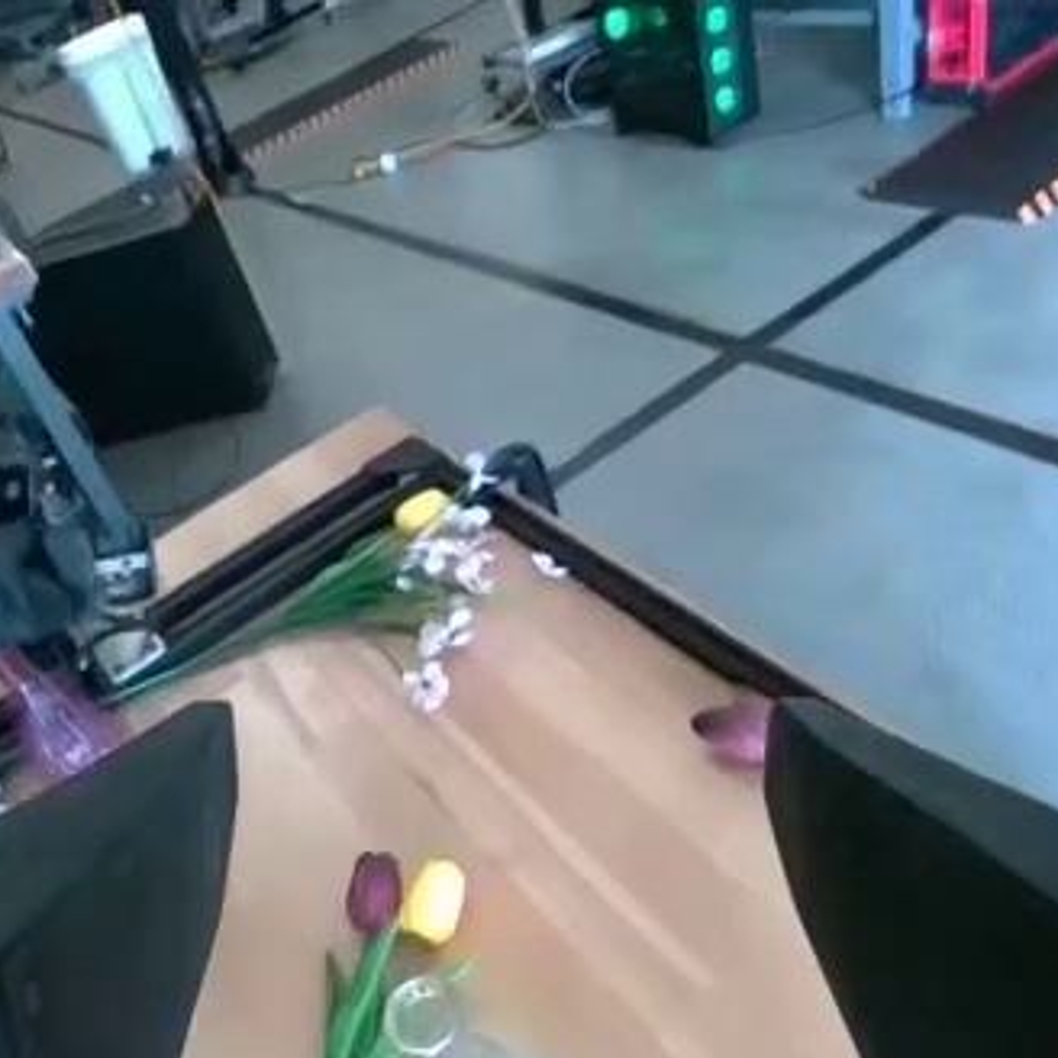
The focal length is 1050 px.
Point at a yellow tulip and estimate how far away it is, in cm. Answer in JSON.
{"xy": [437, 898], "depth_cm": 59.6}
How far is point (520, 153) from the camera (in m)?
3.747
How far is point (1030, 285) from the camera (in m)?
2.284
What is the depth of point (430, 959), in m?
0.602
